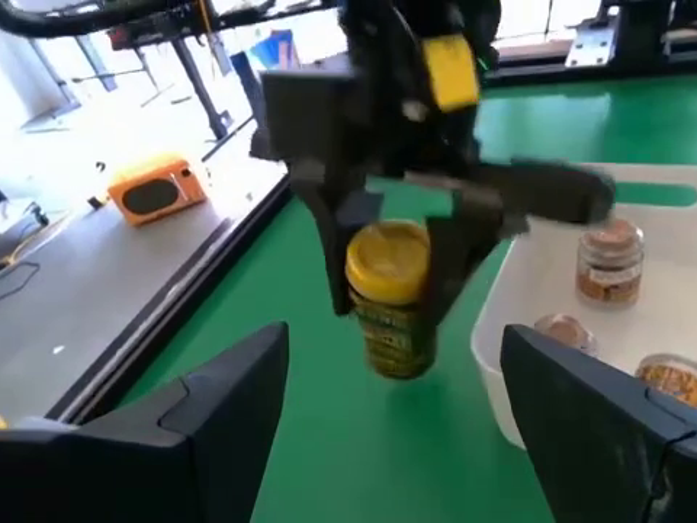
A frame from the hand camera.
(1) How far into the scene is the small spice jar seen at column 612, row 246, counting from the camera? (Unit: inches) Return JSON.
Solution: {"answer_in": 12.0}
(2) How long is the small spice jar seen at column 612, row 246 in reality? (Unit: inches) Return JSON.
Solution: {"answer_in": 2.4}
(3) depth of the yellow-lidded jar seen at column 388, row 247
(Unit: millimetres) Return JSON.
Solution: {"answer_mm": 244}
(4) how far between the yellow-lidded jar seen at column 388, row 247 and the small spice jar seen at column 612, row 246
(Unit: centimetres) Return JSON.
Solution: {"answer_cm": 16.1}
